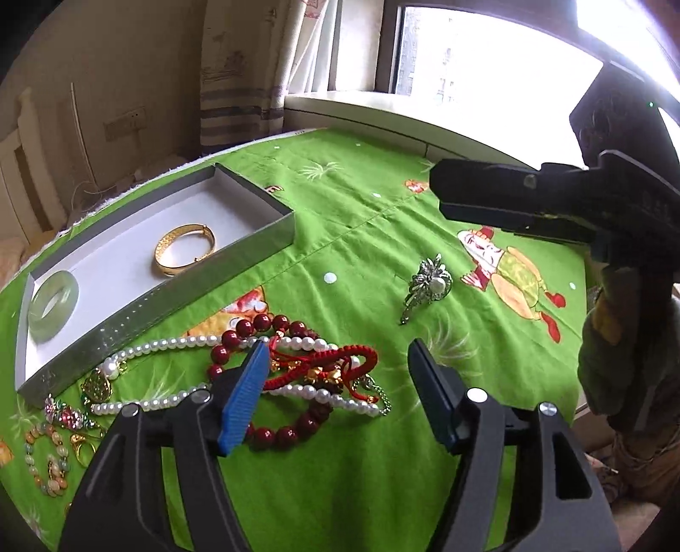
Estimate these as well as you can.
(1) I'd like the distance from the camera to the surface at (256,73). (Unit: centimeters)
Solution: 56.2 centimeters.
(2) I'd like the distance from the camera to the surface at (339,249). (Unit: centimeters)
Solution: 22.2 centimeters.
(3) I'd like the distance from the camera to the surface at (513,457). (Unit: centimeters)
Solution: 10.5 centimeters.
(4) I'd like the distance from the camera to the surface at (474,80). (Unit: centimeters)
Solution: 55.4 centimeters.
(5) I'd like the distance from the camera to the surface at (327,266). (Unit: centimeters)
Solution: 20.7 centimeters.
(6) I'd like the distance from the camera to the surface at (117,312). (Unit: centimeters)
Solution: 12.3 centimeters.
